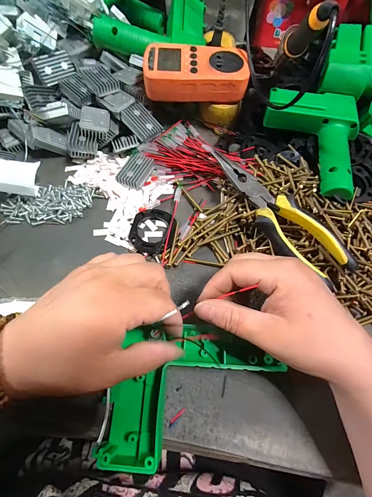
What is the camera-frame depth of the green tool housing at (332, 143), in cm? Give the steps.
Edge pixels: (326, 92), (326, 196)
Physical span across the view: about 13.0 cm
Span in the image = 196 - 92 = 104 px
Focal length: about 250 px
Depth = focal length * physical span / span in the image = 250 * 13.0 / 104 = 31.2 cm
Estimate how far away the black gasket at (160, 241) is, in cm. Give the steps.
Edge pixels: (129, 231), (175, 231)
Physical span across the view: about 5.2 cm
Span in the image = 175 - 129 = 46 px
Depth = focal length * physical span / span in the image = 250 * 5.2 / 46 = 28.3 cm
